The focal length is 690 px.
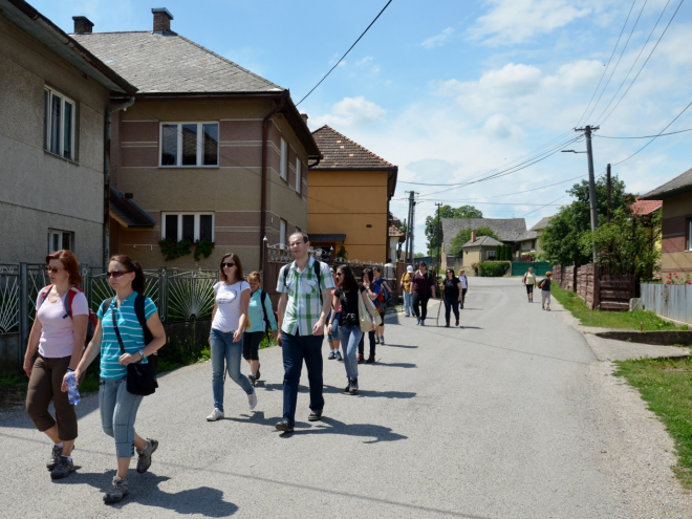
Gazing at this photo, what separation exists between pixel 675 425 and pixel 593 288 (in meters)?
21.9

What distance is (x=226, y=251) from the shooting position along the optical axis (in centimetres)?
1916

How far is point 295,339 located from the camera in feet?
22.2

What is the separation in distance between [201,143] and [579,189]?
1516 inches

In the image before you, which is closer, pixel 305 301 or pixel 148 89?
pixel 305 301

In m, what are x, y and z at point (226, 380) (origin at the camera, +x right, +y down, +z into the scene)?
(-1.66, 1.68, 9.61)

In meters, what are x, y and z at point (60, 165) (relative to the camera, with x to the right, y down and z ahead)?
(-5.50, -1.82, 13.14)

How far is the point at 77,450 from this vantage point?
5747 millimetres

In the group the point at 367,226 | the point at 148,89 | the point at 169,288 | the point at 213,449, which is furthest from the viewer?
the point at 367,226

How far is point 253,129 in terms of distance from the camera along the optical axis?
19.3m

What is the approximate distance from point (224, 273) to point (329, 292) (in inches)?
46.9

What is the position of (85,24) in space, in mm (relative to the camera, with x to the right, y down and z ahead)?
(-8994, -8108, 23615)

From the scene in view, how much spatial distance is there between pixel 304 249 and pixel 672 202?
78.8 ft

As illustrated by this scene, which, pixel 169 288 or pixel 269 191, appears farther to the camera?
pixel 269 191

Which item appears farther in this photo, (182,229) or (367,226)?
(367,226)

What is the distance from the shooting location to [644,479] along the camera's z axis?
5.31m

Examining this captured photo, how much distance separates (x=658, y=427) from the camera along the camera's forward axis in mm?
7193

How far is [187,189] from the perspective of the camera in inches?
763

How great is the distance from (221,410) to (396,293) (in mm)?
24646

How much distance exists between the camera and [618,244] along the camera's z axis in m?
27.9

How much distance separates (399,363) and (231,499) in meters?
7.26

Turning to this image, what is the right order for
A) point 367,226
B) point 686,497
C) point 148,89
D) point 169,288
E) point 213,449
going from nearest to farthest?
point 686,497
point 213,449
point 169,288
point 148,89
point 367,226

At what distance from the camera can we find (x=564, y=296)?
1527 inches
